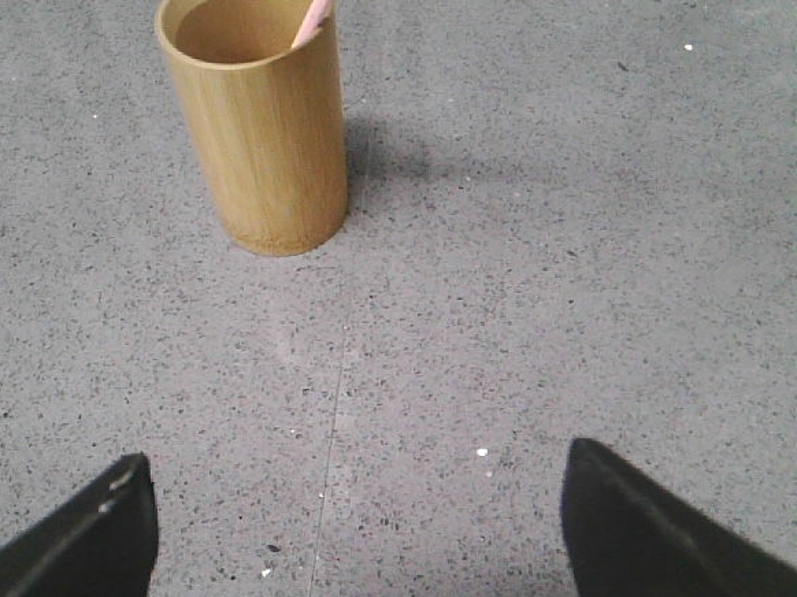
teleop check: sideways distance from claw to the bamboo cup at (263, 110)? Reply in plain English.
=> Close to 4.2 cm to the left.
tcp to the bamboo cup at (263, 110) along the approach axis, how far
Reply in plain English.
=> Estimated 21.1 cm.
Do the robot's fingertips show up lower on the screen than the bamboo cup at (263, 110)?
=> Yes.
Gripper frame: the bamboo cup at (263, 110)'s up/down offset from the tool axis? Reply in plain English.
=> Offset is 5.1 cm up.
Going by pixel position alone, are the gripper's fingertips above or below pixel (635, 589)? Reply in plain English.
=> In the camera image, the gripper's fingertips are above pixel (635, 589).
